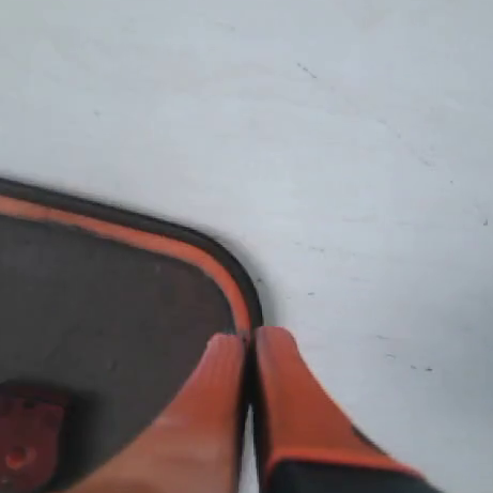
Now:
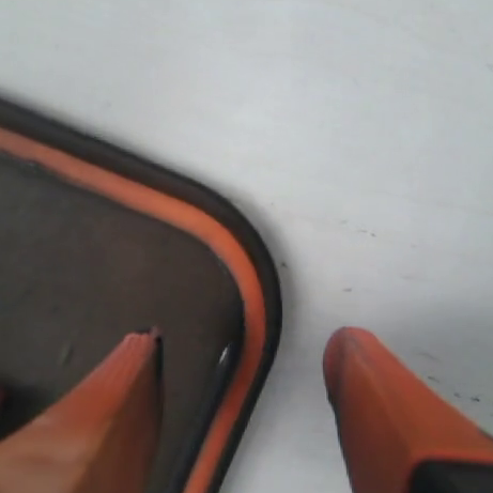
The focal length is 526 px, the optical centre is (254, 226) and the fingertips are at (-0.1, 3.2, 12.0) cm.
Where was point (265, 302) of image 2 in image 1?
[248, 309]
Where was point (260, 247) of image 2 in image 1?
[239, 269]
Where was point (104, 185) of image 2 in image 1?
[122, 236]
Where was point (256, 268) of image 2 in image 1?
[237, 285]
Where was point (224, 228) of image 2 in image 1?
[210, 257]
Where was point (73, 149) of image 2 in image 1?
[100, 215]
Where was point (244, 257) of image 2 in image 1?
[228, 277]
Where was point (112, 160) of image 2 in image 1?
[127, 219]
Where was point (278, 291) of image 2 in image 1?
[257, 300]
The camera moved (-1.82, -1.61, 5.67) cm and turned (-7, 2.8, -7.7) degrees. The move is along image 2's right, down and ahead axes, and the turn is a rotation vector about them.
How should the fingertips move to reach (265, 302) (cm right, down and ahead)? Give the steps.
In image 1: (248, 309)
Lens distortion: small
Without the rotation = (248, 309) rotated by (7, -2.8, 7.7) degrees = (216, 241)
Disparity in y = 241 - 302 = -61 px
Pixels from centre = 241 - 226 = 15 px
Depth = (focal length * move down - pixels from centre * move ahead) / disparity = (526 * (-1.61) - 15 * 5.67) / (-61) = (-846.86 - 85.05) / (-61) = -931.91 / (-61) = 15.3 cm
Right of the camera = (x - centre x) * depth / focal length = (265 - 254) * 15.3 / 526 = 0.3 cm
Down from the camera = (y - centre y) * depth / focal length = (302 - 226) * 15.3 / 526 = 2.2 cm
Offset = (right, down, depth) - fingertips = (0.3, 2.2, 15.3) - (-0.1, 3.2, 12.0) = (0.4, -1.0, 3.3) cm
Between the fingers? no
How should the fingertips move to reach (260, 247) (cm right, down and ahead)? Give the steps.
In image 1: (239, 269)
Lens distortion: small
Without the rotation = (239, 269) rotated by (7, -2.8, 7.7) degrees = (212, 201)
Disparity in x = 212 - 260 = -48 px
Pixels from centre = 212 - 254 = -42 px
Depth = (focal length * move right - pixels from centre * move ahead) / disparity = (526 * (-1.82) - (-42) * 5.67) / (-48) = (-957.32 - (-238.14)) / (-48) = -719.18 / (-48) = 15.0 cm
Right of the camera = (x - centre x) * depth / focal length = (260 - 254) * 15.0 / 526 = 0.2 cm
Down from the camera = (y - centre y) * depth / focal length = (247 - 226) * 15.0 / 526 = 0.6 cm
Offset = (right, down, depth) - fingertips = (0.2, 0.6, 15.0) - (-0.1, 3.2, 12.0) = (0.3, -2.6, 3.0) cm
Between the fingers? no
